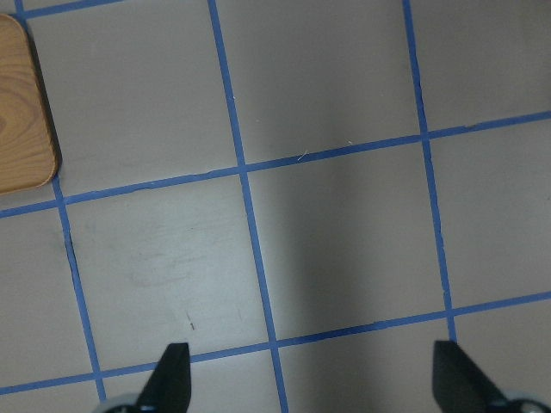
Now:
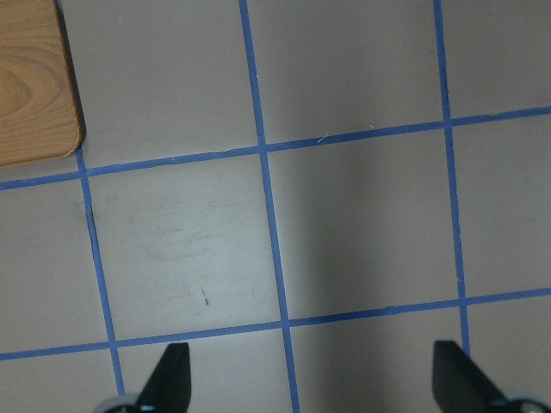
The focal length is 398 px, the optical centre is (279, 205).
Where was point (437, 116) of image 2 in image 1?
[414, 130]
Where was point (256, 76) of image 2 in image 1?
[232, 97]
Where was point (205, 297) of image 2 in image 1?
[190, 321]
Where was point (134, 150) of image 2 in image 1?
[112, 175]
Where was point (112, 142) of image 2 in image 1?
[89, 169]
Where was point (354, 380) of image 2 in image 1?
[346, 398]
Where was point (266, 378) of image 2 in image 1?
[256, 401]
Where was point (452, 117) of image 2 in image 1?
[429, 130]
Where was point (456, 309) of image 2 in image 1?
[444, 320]
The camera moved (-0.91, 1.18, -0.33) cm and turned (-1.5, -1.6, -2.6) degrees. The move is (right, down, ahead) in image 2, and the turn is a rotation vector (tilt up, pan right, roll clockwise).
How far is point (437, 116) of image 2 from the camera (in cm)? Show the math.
Same point in image 1: (414, 130)
Lens distortion: small
With the camera's turn undone = (414, 130) rotated by (1.5, 1.6, 2.6) degrees = (431, 125)
Disparity in y = 125 - 116 = 9 px, too small to triangulate
Depth by eye ~ 51.3 cm
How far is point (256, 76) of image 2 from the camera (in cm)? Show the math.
Same point in image 1: (232, 97)
Lens distortion: small
With the camera's turn undone = (232, 97) rotated by (1.5, 1.6, 2.6) degrees = (248, 84)
Disparity in x = 248 - 256 = -8 px, too small to triangulate
Depth by eye ~ 51.3 cm
